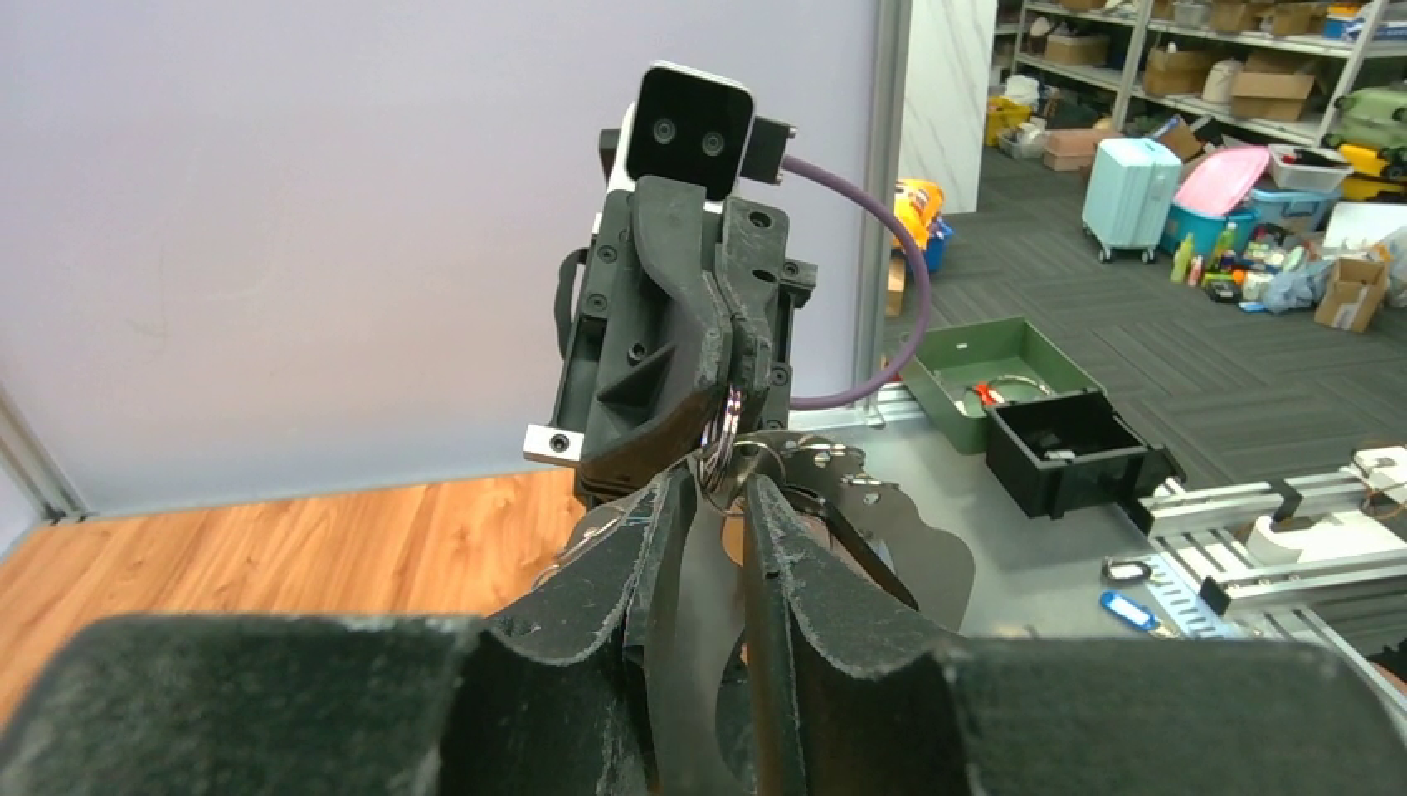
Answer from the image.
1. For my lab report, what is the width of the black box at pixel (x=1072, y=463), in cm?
16.8 cm wide.
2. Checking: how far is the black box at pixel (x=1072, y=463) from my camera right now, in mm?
Depth: 723 mm.
